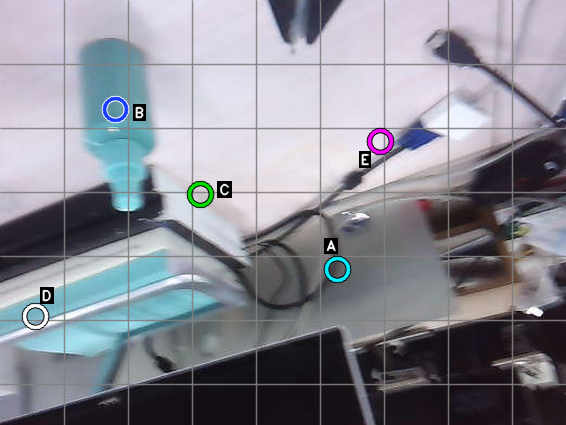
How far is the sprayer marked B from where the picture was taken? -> About 305 millimetres
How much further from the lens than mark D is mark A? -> About 135 millimetres
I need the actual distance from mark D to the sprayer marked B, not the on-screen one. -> About 319 millimetres
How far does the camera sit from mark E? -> About 532 millimetres
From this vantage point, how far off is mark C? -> About 546 millimetres
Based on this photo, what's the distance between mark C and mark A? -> About 216 millimetres
